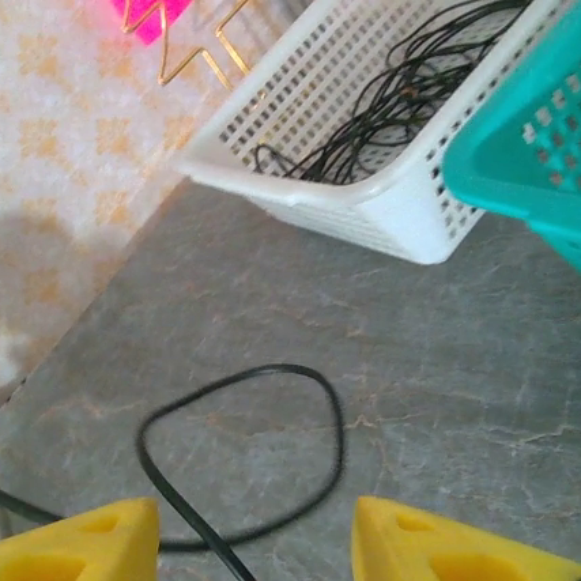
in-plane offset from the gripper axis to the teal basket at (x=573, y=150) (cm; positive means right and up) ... (15.1, 3.6)
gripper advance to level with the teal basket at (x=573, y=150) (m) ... 0.192
